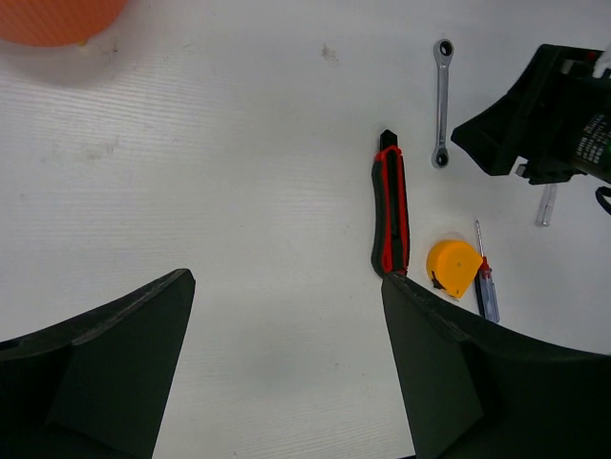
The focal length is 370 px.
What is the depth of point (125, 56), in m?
0.31
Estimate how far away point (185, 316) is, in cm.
14.3
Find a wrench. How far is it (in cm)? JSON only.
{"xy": [444, 48], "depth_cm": 40.7}
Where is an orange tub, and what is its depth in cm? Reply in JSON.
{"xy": [39, 23], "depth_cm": 24.0}
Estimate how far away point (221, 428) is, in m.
0.36
